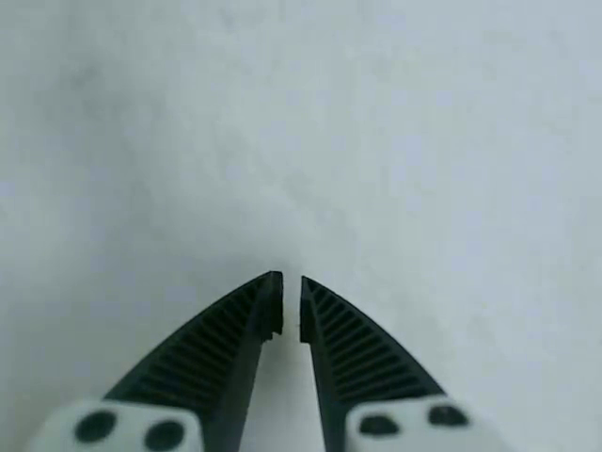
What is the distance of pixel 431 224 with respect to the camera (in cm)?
13.8

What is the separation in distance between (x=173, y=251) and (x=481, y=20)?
0.13m

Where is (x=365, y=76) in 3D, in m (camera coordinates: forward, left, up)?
(0.144, -0.019, 0.051)

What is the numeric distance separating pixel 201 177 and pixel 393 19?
0.09 meters

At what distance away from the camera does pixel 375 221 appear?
14.0 cm

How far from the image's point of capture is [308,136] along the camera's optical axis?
0.14 meters

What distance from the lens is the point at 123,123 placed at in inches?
5.91

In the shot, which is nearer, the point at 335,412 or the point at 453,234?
the point at 335,412

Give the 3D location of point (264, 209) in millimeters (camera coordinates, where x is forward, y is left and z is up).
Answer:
(144, 15, 6)

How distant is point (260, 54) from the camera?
5.82 inches

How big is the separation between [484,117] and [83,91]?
0.458 feet

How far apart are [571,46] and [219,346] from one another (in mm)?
143

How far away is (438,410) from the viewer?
0.260ft

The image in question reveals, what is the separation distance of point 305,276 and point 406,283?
34 millimetres

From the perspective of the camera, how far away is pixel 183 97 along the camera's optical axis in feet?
0.49

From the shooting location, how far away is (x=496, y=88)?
0.460 feet

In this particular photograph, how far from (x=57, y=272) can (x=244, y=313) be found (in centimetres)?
7.9

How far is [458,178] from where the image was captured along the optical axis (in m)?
0.14

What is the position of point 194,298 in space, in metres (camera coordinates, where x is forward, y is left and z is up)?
(0.143, 0.039, -0.024)

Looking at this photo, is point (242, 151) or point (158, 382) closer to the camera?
point (158, 382)

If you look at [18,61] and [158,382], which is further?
[18,61]
